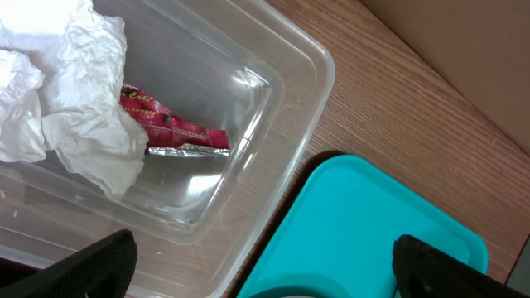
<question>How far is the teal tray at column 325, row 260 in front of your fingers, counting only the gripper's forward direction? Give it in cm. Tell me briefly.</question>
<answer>It's 15.2 centimetres.</answer>
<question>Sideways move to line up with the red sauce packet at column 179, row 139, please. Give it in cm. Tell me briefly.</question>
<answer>Approximately 7.0 centimetres left.</answer>
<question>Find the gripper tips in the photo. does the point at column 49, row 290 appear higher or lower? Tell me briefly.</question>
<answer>The point at column 49, row 290 is lower in the photo.</answer>
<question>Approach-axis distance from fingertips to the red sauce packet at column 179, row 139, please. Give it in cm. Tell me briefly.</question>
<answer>Something like 12.8 centimetres.</answer>
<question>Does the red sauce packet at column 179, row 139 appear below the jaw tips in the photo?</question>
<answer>No.</answer>
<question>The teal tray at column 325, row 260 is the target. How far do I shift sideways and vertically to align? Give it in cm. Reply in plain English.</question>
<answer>Needs 6.9 centimetres right and 17.9 centimetres down to point at the teal tray at column 325, row 260.</answer>
